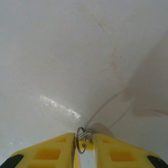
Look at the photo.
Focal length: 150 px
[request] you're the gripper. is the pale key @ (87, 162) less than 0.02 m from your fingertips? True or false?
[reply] False
